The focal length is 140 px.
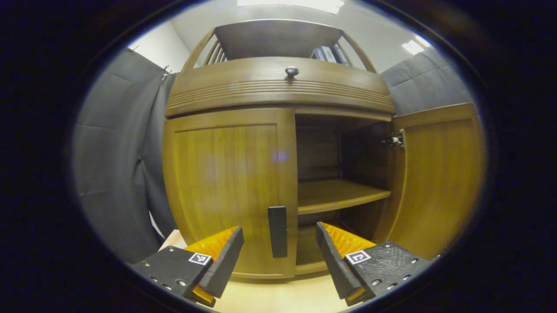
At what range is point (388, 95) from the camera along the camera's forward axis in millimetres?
179

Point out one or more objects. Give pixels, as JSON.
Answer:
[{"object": "bright light panel", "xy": [411, 46]}]

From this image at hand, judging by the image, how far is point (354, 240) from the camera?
3.56 inches

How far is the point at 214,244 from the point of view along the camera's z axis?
0.304ft

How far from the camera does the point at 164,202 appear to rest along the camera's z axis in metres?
0.508
